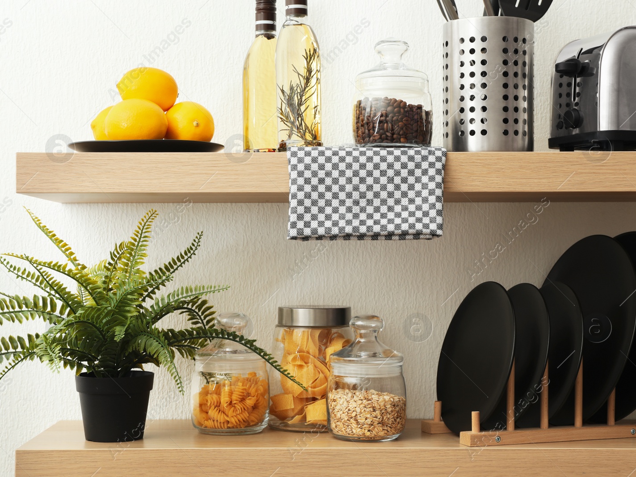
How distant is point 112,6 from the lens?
3.72 ft

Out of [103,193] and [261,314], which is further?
[261,314]

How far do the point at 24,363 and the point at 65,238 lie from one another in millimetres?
228

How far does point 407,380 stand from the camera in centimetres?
112

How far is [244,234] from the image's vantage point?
3.70ft

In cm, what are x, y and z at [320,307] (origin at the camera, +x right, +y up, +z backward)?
(0, -11, -101)

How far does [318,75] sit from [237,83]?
7.4 inches

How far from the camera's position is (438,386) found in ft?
3.44

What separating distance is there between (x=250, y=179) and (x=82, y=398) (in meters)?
0.41

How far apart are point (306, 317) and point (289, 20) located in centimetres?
47

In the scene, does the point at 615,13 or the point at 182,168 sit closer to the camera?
the point at 182,168

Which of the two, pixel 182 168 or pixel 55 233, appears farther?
pixel 55 233

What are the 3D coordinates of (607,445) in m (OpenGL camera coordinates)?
(0.42, -0.30, -0.91)

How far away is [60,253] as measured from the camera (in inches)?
44.0

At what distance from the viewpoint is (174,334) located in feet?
3.16

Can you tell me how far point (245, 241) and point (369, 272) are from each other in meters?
0.23

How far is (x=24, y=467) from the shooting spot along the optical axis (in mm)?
877

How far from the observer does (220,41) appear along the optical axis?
1.13 m

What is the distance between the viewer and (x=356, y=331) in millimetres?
968

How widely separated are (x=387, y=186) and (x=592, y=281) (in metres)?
0.41

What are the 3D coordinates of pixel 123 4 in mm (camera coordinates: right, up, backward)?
(-348, 419, -1134)
